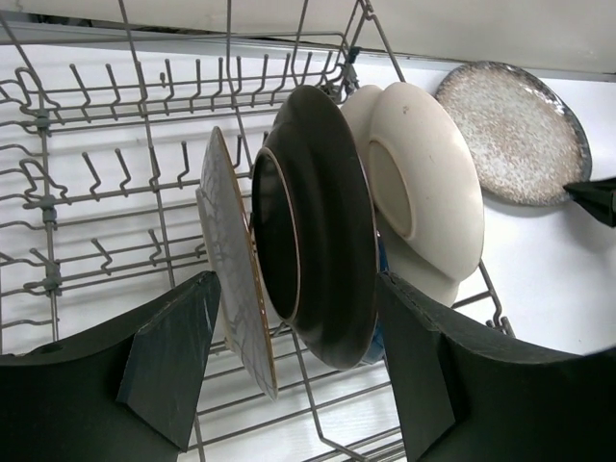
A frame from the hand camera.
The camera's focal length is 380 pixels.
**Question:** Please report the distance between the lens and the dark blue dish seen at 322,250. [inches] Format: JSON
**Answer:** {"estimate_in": 8.9}

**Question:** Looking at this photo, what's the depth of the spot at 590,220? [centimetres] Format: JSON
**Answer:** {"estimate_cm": 57.2}

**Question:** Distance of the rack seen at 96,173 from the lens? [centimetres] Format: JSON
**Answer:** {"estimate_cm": 41.9}

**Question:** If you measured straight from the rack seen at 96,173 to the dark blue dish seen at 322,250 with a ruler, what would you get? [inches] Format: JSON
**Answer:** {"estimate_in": 12.7}

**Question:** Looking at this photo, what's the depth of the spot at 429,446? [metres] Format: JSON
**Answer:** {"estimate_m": 0.085}

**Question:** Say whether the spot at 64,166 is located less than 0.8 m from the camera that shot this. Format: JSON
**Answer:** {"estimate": true}

